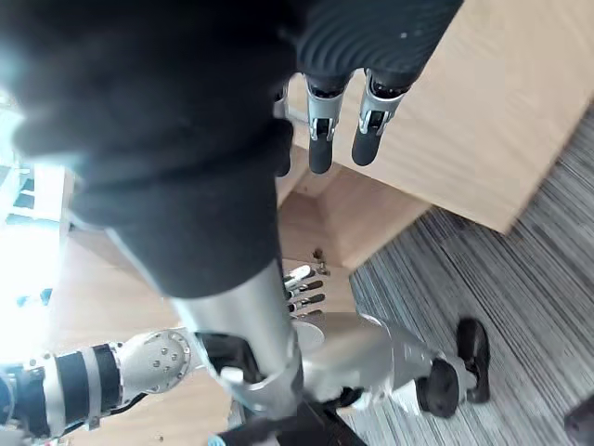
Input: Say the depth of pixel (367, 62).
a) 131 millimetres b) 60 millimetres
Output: b) 60 millimetres
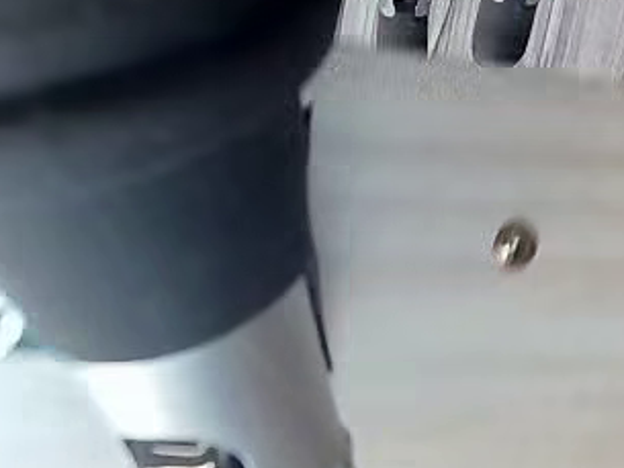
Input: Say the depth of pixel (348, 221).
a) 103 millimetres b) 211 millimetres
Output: a) 103 millimetres
